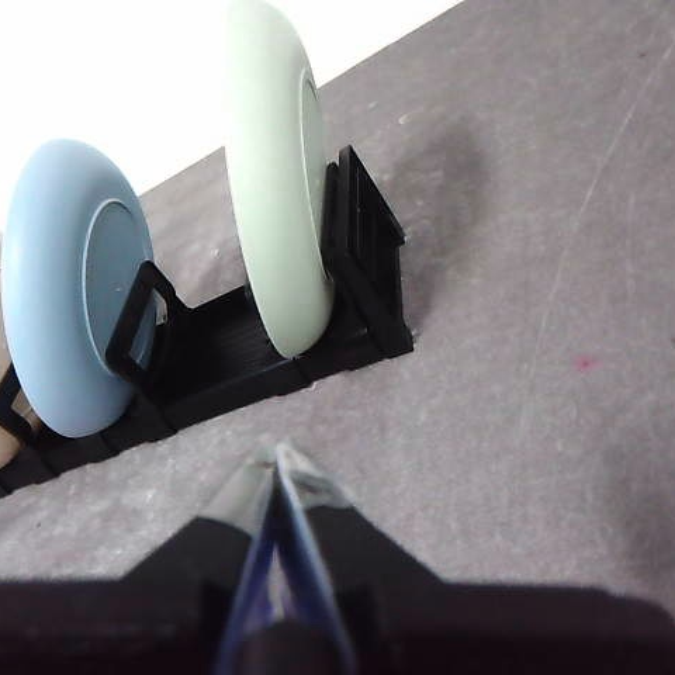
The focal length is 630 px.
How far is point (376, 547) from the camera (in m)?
0.087
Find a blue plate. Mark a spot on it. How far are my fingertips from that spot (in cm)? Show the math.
Where the fingertips would meet: at (276, 457), depth ~ 13.4 cm
Blue plate: at (76, 239), depth ~ 36.7 cm
Ahead = object depth - fingertip depth = 36.7 - 13.4 = 23.3 cm
Right of the fingertips ~ -11.5 cm
Down from the fingertips ~ -8.1 cm
Distance = sqrt(ahead**2 + right**2 + down**2) = sqrt(23.3**2 + (-11.5)**2 + (-8.1)**2) = 27.2 cm
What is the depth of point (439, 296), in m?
0.381
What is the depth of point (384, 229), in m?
0.415
